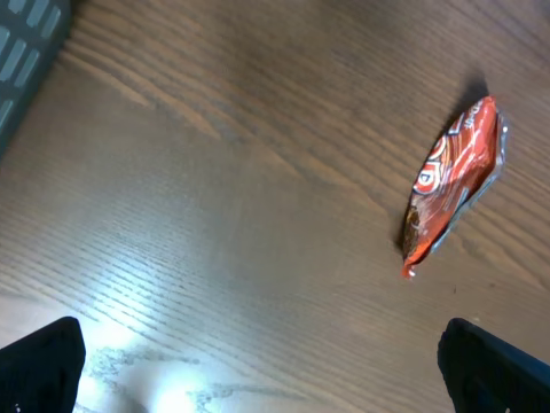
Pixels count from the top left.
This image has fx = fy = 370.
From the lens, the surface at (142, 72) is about 0.296 meters away.
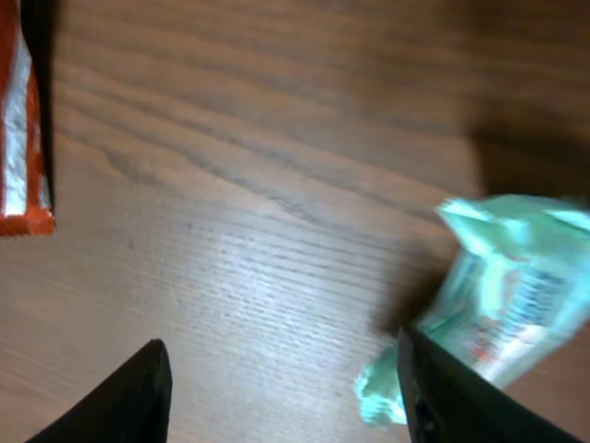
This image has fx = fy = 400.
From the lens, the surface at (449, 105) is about 0.159 meters away.
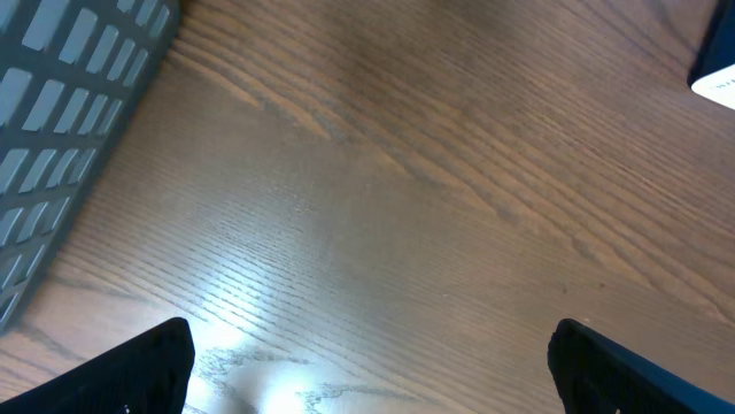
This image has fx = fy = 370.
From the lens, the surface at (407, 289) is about 0.331 meters away.
